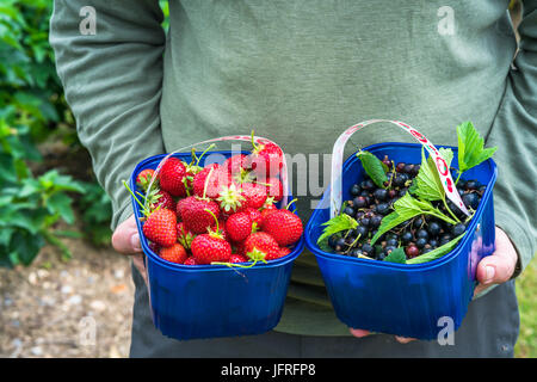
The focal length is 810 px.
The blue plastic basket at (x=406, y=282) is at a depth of 0.63 metres.
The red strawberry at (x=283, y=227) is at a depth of 0.67 metres.
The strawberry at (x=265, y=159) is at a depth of 0.70 metres.
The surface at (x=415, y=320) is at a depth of 0.66 metres.
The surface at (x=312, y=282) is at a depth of 0.79 metres.
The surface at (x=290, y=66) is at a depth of 0.71 metres.
